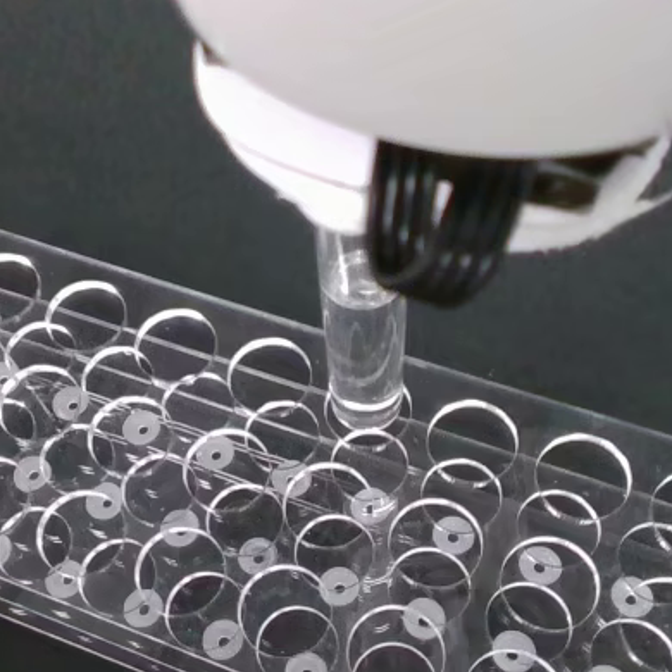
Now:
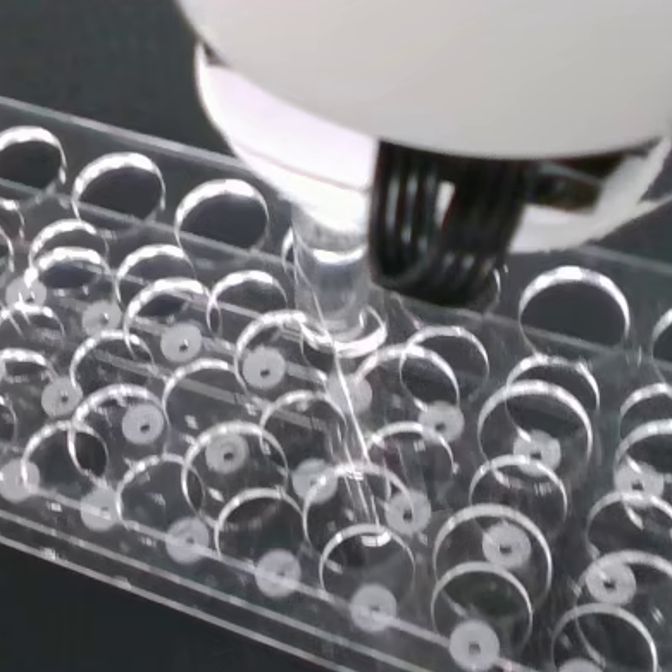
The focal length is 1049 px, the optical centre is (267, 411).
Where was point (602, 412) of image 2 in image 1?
[603, 535]
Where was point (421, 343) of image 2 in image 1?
[435, 460]
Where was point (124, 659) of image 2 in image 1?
out of view
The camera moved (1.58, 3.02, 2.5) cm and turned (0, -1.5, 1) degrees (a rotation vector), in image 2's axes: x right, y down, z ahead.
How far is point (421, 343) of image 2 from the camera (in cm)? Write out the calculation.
Match in image 1: (435, 460)
Lens distortion: small
Without the rotation = (435, 460) rotated by (0, 1.5, -1) degrees = (464, 457)
Shift in y = 457 - 343 = 114 px
Pixels from centre = 457 - 411 = 46 px
Depth = (focal length * move down - pixels from centre * move ahead) / shift = (1049 * 3.02 - 46 * 2.5) / 114 = (3167.98 - 115) / 114 = 3052.98 / 114 = 26.8 cm
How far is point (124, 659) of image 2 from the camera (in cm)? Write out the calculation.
Match in image 1: out of view, so can't triangulate
Estimated depth ~ 24.9 cm
